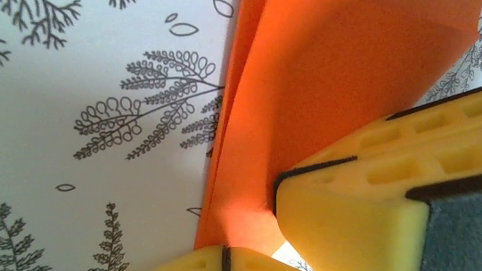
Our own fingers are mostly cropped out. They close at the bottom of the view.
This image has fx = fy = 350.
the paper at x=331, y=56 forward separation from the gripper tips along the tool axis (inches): 0.9
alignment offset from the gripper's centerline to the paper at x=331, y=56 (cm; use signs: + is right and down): +2.8, -5.1
